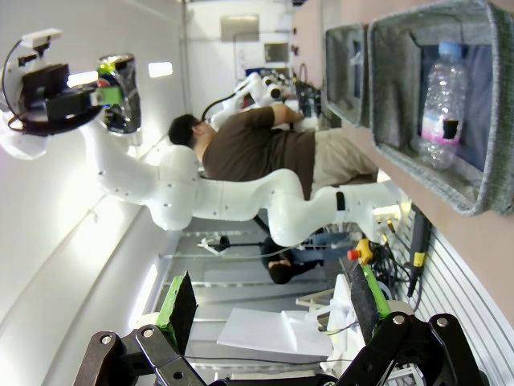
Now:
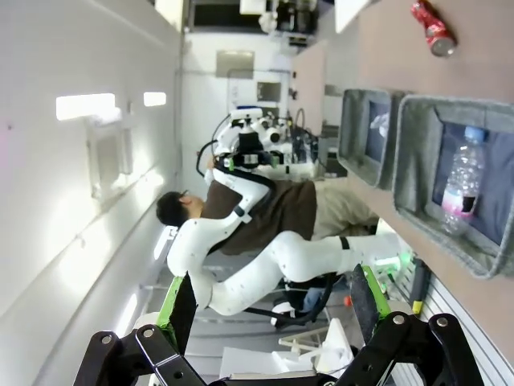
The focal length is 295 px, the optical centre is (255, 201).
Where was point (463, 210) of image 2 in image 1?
[445, 136]
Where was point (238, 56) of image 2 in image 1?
[242, 20]
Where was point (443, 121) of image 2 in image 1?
[421, 46]
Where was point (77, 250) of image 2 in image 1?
[90, 225]
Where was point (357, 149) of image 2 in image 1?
[347, 92]
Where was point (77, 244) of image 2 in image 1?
[90, 219]
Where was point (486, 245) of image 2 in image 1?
[476, 178]
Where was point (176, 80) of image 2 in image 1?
[181, 49]
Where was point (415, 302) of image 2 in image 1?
[417, 254]
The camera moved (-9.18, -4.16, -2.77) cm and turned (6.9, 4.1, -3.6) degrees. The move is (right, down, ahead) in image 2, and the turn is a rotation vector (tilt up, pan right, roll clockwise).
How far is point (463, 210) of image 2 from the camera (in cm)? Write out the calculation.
In image 1: (445, 136)
Lens distortion: too large to triangulate
Depth by eye ≈ 36.4 cm
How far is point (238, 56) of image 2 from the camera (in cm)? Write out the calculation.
In image 1: (242, 20)
Lens distortion: too large to triangulate
Depth by eye ≈ 560.0 cm
